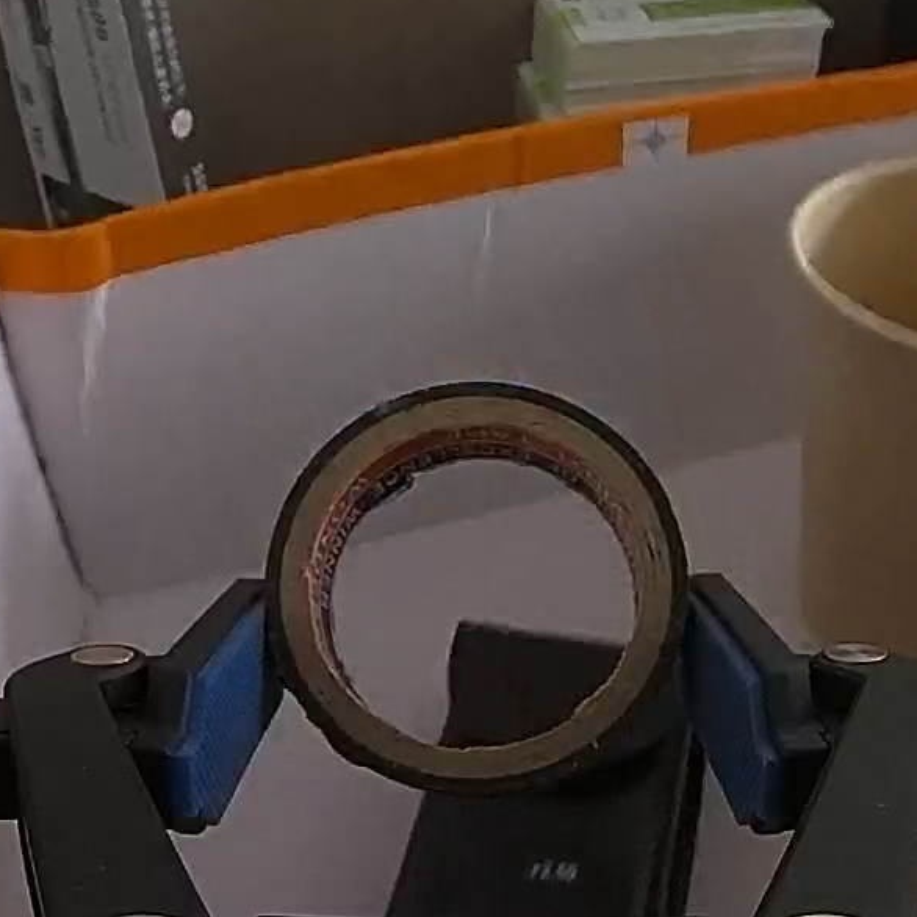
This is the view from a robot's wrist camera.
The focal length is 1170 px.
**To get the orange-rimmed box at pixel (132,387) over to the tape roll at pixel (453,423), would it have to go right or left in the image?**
right

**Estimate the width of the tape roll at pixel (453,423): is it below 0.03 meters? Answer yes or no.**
no

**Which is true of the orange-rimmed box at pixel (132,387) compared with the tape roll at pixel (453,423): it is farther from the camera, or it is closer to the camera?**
farther

